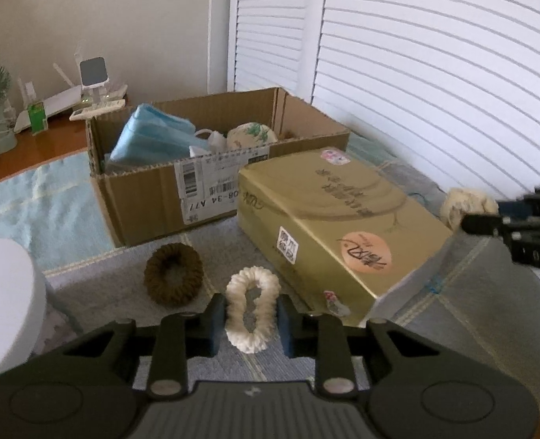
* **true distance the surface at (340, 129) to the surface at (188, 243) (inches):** 6.8
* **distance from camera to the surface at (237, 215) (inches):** 9.2
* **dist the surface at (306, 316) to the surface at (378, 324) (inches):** 1.1
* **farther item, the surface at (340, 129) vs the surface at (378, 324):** surface at (340, 129)
